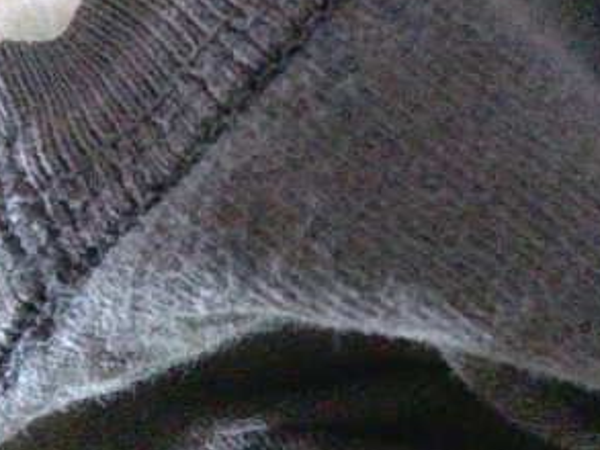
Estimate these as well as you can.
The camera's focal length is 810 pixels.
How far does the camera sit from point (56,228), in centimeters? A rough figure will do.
The distance between the lens and point (56,228) is 6 centimeters.

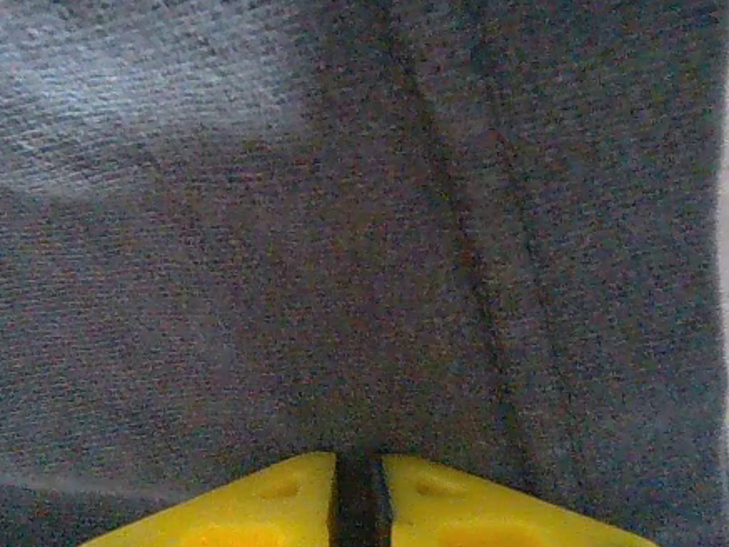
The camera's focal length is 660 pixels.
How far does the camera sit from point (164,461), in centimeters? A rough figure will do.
The distance between the lens and point (164,461) is 10 centimeters.

